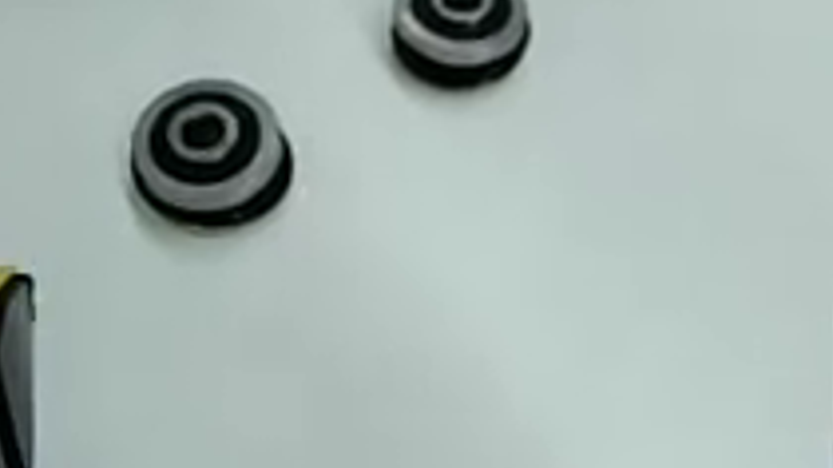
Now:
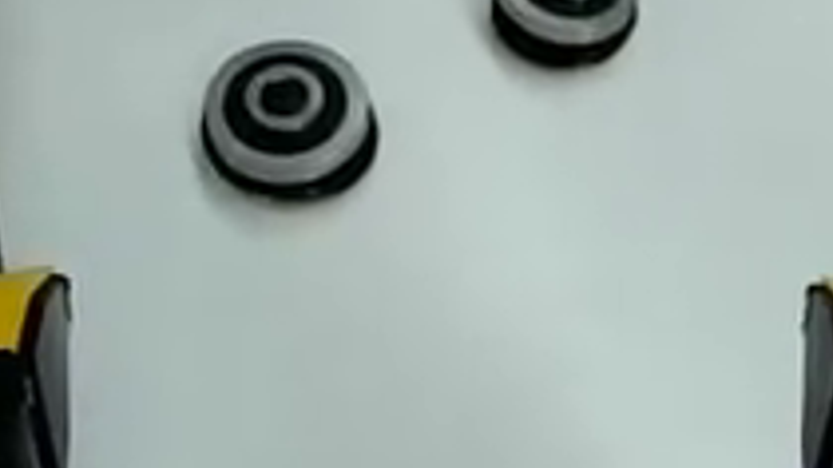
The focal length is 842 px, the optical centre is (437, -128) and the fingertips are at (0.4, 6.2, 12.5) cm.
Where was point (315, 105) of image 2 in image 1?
[231, 137]
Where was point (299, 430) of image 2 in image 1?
[241, 435]
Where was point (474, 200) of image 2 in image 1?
[390, 219]
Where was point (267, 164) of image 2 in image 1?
[192, 194]
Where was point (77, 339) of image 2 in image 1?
[39, 341]
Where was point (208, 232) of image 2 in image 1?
[142, 258]
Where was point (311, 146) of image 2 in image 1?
[230, 175]
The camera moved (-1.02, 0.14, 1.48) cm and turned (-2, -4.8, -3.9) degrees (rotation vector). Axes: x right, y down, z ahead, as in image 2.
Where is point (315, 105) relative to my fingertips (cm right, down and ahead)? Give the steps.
In image 1: (231, 137)
Lens distortion: too large to triangulate
Depth by eye ≈ 20.1 cm
Right of the camera ≈ -3.0 cm
Down from the camera ≈ 5.7 cm
Offset = (right, down, depth) - fingertips = (-3.0, 5.7, 20.1) - (0.4, 6.2, 12.5) = (-3.4, -0.5, 7.6) cm
Would the fingertips close on that exact spot? no
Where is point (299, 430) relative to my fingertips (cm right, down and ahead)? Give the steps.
In image 1: (241, 435)
Lens distortion: too large to triangulate
Depth by eye ≈ 15.5 cm
Right of the camera ≈ -3.1 cm
Down from the camera ≈ 12.3 cm
Offset = (right, down, depth) - fingertips = (-3.1, 12.3, 15.5) - (0.4, 6.2, 12.5) = (-3.5, 6.1, 3.0) cm
Would the fingertips close on that exact spot? no
